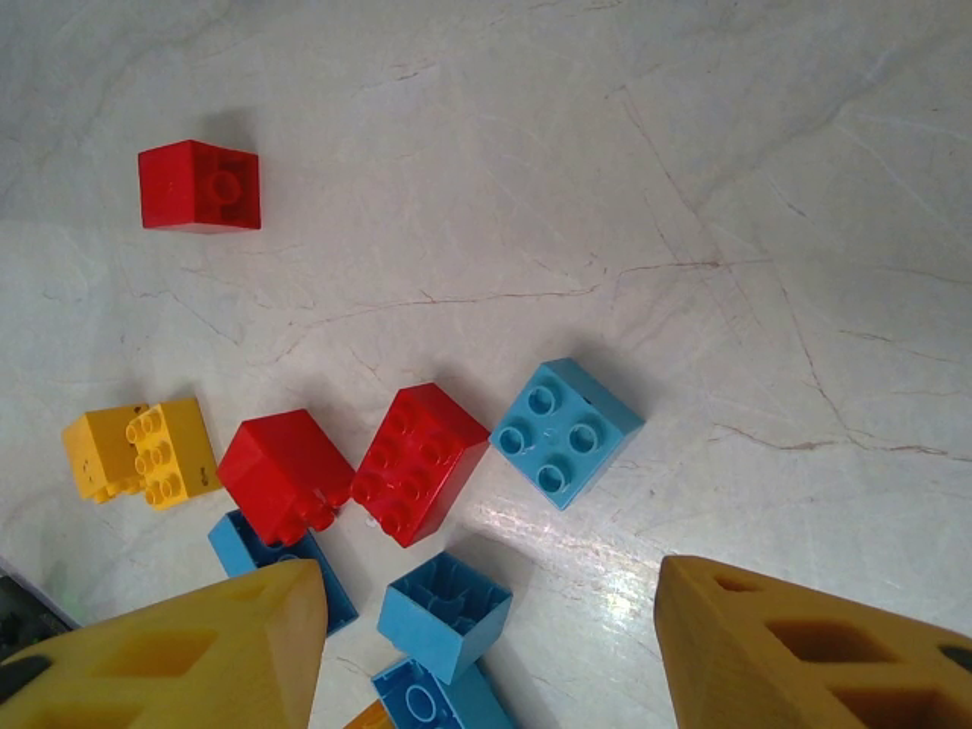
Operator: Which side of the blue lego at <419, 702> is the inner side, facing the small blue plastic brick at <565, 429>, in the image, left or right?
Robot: right
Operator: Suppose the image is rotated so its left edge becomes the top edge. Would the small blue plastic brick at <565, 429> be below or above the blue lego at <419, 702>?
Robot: below
